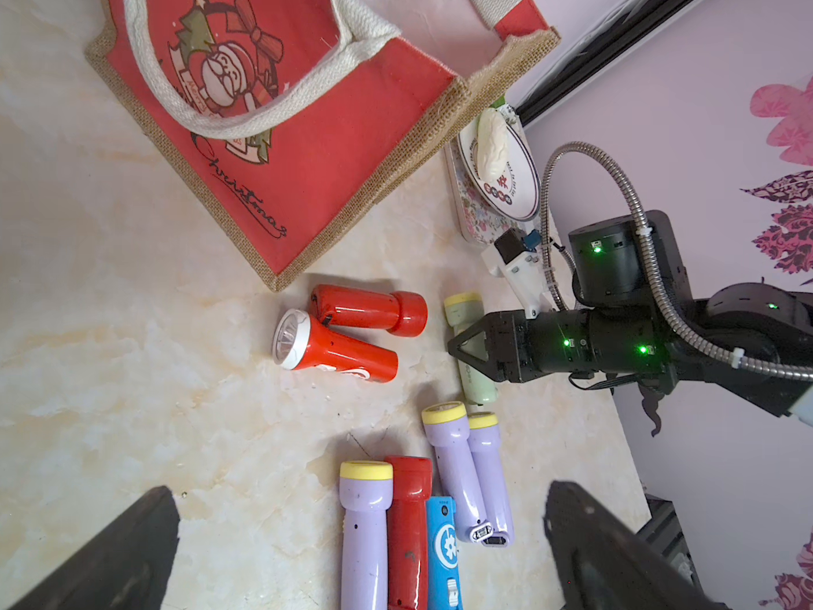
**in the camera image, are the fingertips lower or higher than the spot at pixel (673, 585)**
higher

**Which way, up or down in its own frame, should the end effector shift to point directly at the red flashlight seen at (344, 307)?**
down

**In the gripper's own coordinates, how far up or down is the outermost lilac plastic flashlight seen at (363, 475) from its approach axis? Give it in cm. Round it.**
down by 18

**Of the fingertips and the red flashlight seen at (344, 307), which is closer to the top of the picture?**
the red flashlight seen at (344, 307)

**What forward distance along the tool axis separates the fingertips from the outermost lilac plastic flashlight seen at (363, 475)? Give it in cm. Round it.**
16

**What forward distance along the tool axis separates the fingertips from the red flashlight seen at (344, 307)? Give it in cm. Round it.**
26

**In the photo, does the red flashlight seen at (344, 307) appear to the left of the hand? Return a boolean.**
true

